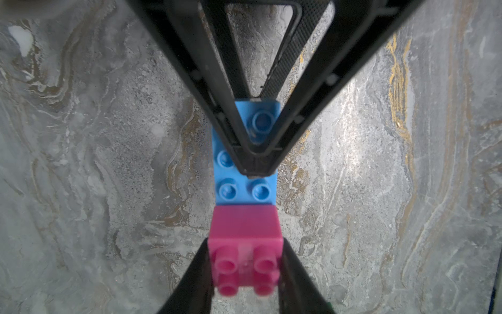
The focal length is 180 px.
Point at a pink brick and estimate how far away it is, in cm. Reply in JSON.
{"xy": [244, 242], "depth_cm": 7.1}
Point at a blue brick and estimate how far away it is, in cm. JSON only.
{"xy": [238, 190], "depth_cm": 8.6}
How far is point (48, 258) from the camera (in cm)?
21.3
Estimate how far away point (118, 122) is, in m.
0.16
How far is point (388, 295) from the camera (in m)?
0.21
